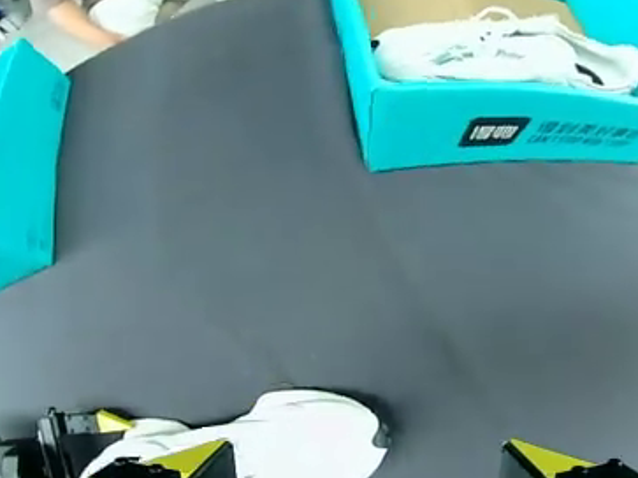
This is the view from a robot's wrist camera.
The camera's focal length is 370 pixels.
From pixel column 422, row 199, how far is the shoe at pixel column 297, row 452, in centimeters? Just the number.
26.1

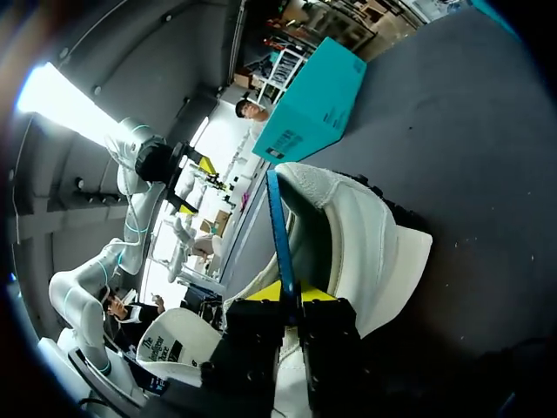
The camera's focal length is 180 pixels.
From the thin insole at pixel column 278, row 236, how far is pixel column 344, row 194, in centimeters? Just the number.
4.6

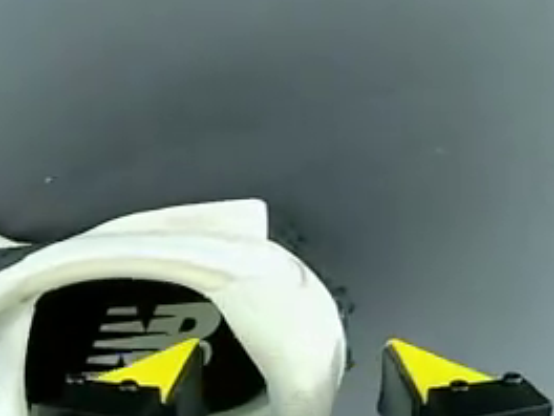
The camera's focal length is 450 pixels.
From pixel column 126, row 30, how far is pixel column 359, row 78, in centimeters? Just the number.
11.6

